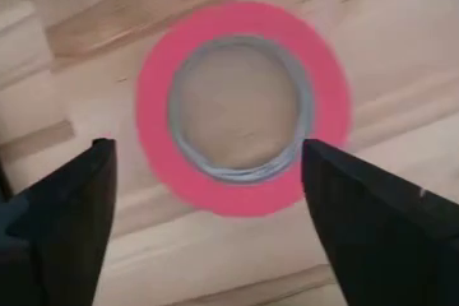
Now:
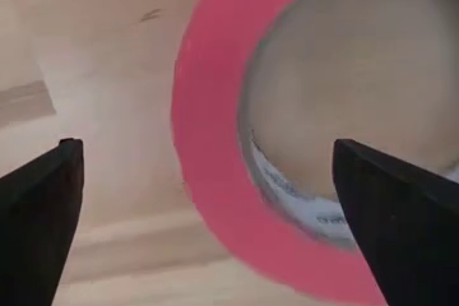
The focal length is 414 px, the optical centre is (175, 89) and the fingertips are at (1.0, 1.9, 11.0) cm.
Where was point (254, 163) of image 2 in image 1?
[186, 152]
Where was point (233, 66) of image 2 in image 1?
[161, 97]
